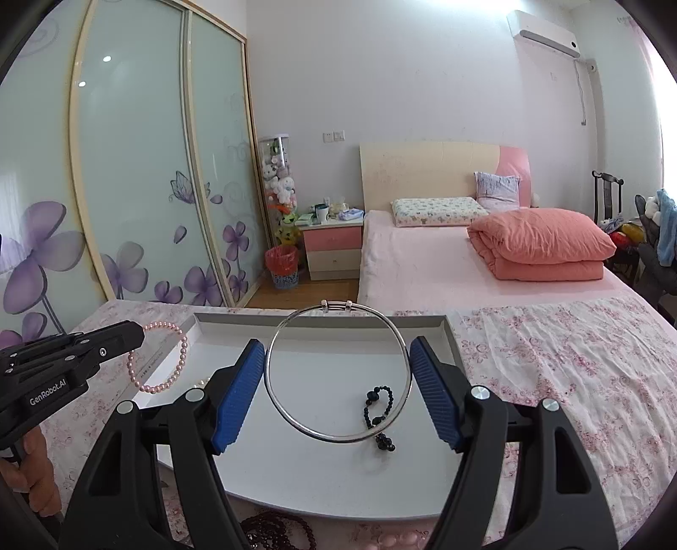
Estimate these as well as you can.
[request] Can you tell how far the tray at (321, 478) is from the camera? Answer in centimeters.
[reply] about 15.1 centimeters
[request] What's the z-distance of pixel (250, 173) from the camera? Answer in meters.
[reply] about 1.960 meters
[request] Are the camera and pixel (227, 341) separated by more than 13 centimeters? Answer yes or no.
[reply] yes
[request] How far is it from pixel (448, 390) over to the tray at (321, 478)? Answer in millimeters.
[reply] about 147 millimeters
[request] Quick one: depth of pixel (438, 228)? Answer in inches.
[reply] about 61.3 inches
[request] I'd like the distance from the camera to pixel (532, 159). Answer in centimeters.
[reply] about 168.8 centimeters
